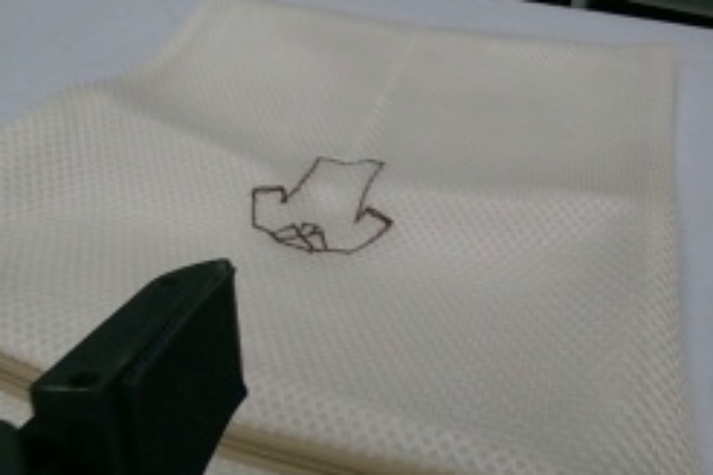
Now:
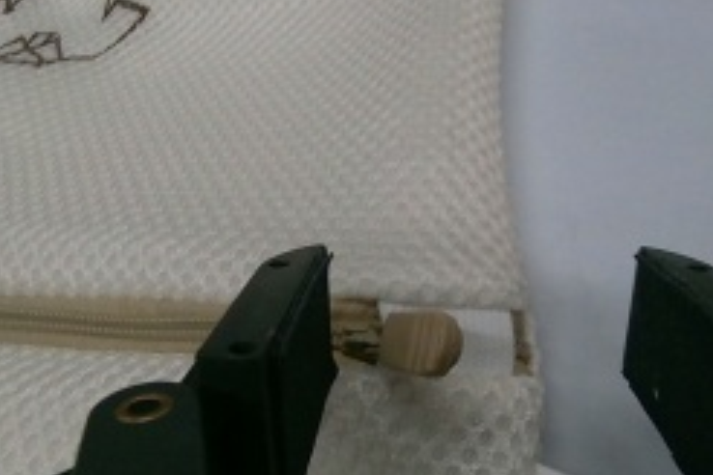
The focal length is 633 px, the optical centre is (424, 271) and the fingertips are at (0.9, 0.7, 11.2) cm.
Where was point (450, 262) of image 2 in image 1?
out of view
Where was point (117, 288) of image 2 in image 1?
[410, 458]
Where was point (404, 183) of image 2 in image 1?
[628, 419]
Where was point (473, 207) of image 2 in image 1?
[678, 447]
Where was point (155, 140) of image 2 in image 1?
[415, 337]
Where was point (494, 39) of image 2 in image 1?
[673, 314]
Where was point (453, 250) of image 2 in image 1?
out of view
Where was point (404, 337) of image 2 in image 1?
out of view
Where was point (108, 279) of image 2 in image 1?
[405, 450]
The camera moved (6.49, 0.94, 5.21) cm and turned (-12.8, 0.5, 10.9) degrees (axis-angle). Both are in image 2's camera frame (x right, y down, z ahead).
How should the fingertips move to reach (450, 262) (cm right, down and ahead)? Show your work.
In image 1: out of view, so can't triangulate
Depth by eye: about 13.4 cm
Right of the camera = (x - centre x) * depth / focal length = (450 - 424) * 13.4 / 633 = 0.6 cm
Down from the camera = (y - centre y) * depth / focal length = (262 - 271) * 13.4 / 633 = -0.2 cm
From the fingertips = (right, down, depth) - fingertips = (0.6, -0.2, 13.4) - (0.9, 0.7, 11.2) = (-0.3, -0.9, 2.2) cm
Is that point where the fingertips would close? no
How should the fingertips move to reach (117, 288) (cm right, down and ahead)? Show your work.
In image 1: (410, 458)
Lens distortion: small
With the camera's turn undone = (410, 458) rotated by (12.8, -0.5, -10.9) degrees = (426, 312)
Shift in x = 426 - 117 = 309 px
Pixels from centre = 426 - 424 = 2 px
Depth = (focal length * move right - pixels from centre * move ahead) / shift = (633 * 6.49 - 2 * 5.21) / 309 = (4108.17 - 10.42) / 309 = 4097.75 / 309 = 13.3 cm
Right of the camera = (x - centre x) * depth / focal length = (117 - 424) * 13.3 / 633 = -6.5 cm
Down from the camera = (y - centre y) * depth / focal length = (288 - 271) * 13.3 / 633 = 0.4 cm
From the fingertips = (right, down, depth) - fingertips = (-6.5, 0.4, 13.3) - (0.9, 0.7, 11.2) = (-7.4, -0.3, 2.1) cm
Is that point where the fingertips would close? no
